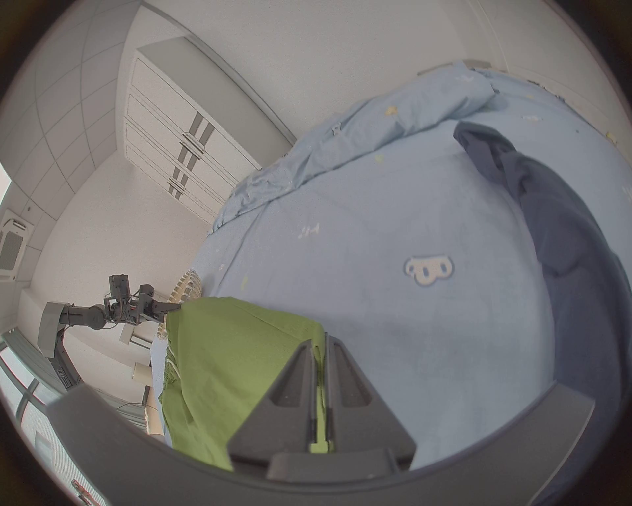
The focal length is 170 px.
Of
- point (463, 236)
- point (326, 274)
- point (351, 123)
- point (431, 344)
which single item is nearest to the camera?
point (431, 344)

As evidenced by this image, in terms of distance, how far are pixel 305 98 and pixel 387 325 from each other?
157.7cm

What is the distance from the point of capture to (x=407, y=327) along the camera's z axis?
14.4cm

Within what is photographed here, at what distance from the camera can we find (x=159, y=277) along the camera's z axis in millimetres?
2094

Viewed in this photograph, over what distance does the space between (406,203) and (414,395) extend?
232mm

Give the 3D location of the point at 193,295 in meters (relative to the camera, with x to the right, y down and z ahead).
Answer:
(-0.382, 0.131, 0.456)

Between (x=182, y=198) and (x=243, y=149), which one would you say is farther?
(x=182, y=198)

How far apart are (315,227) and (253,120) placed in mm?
1395

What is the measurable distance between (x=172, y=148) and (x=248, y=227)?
1460mm

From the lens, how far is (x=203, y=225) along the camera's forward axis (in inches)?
86.27

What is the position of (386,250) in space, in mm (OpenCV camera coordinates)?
(90, -4, 206)

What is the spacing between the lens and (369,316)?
0.572 ft

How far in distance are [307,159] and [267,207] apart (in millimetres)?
221

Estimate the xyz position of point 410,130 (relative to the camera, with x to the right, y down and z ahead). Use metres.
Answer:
(0.217, -0.281, 0.305)

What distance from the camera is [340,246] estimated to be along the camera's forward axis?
10.27 inches

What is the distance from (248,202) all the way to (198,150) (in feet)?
3.223

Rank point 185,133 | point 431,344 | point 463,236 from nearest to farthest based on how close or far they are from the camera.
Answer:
point 431,344 → point 463,236 → point 185,133

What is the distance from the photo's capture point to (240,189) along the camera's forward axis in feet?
2.766

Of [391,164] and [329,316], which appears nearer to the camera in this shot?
[329,316]

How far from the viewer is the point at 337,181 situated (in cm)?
38.4

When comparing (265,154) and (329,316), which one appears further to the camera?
(265,154)

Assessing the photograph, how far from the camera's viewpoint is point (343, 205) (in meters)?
0.316

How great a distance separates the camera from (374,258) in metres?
0.212
